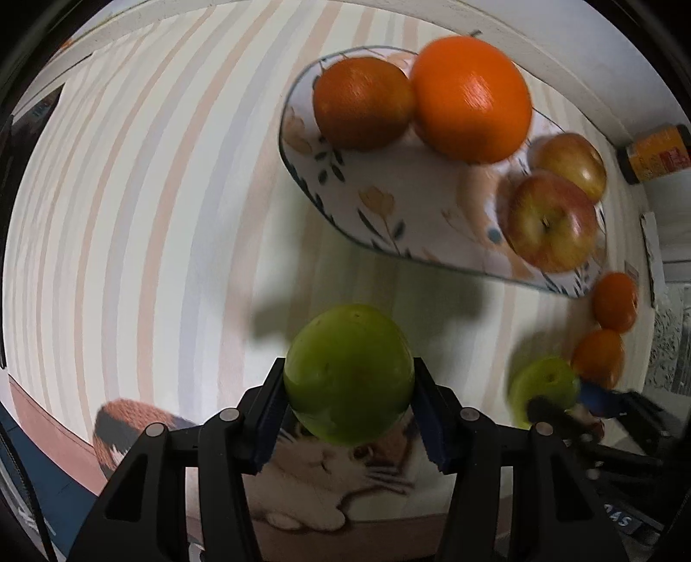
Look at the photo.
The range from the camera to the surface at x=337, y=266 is 15 cm.
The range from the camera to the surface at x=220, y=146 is 14 cm.
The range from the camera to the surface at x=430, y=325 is 16 cm.
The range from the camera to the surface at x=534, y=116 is 14 cm.
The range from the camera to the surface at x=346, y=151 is 14 cm.
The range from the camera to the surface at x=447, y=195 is 15 cm.
